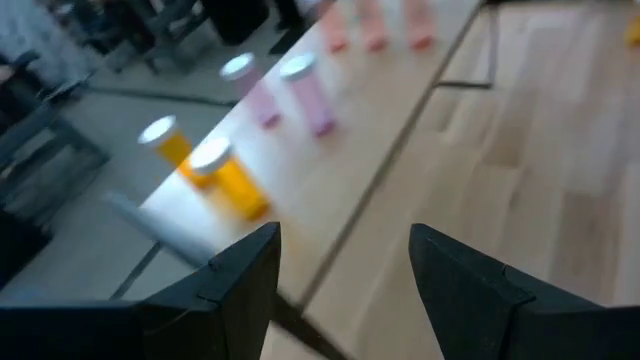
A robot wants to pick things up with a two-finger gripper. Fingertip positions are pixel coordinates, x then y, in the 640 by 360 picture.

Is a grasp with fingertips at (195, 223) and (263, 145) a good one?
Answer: Yes

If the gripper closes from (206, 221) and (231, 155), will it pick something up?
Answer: Yes

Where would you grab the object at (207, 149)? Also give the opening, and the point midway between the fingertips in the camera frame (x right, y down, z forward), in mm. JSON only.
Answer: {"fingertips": [[216, 208], [254, 160]], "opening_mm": 42, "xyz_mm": [-58, 1, 217]}

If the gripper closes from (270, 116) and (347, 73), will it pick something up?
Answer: Yes

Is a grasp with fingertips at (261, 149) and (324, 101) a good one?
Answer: No

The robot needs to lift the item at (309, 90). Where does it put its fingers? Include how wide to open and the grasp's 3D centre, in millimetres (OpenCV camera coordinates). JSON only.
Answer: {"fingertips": [[292, 115], [332, 83]], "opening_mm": 42, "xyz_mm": [-7, -65, 252]}

